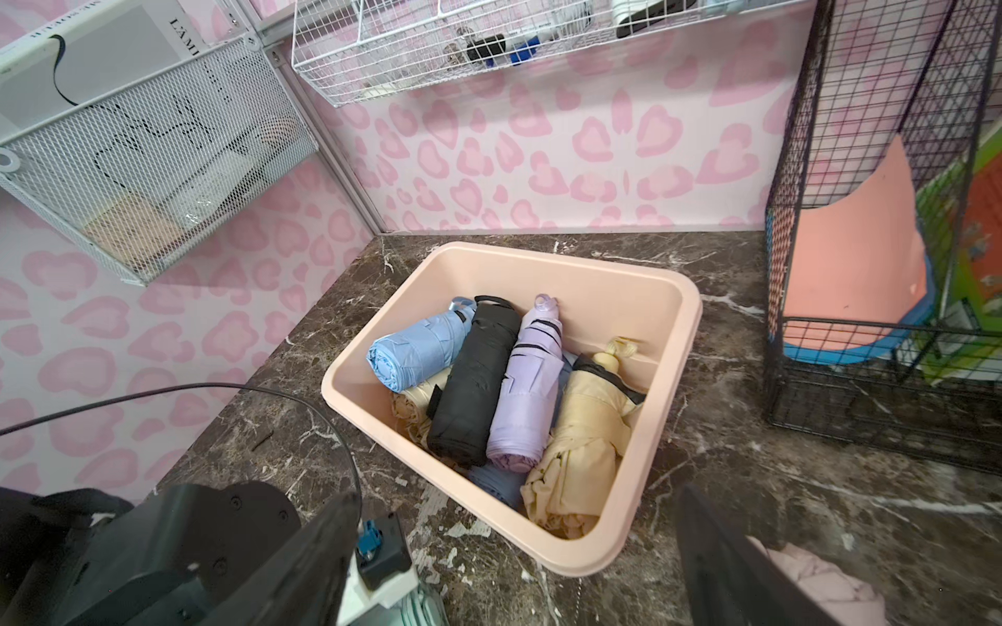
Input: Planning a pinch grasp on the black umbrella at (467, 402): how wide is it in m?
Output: Around 0.052 m
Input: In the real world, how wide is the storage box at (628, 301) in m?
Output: Around 0.220 m
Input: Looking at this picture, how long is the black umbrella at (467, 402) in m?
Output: Around 0.176 m
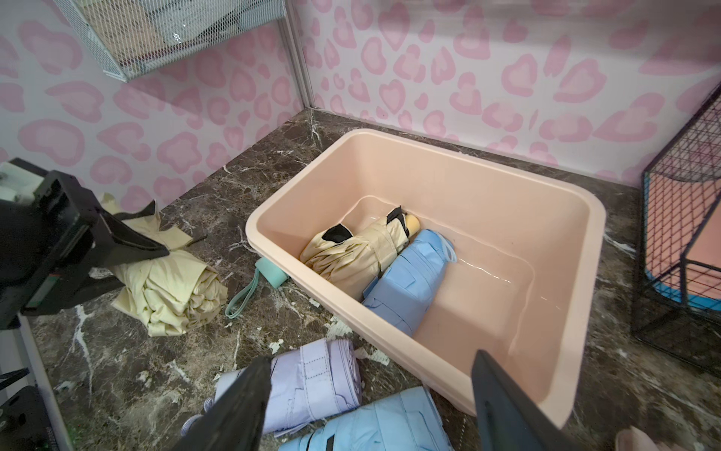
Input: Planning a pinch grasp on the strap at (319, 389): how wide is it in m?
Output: Around 0.030 m
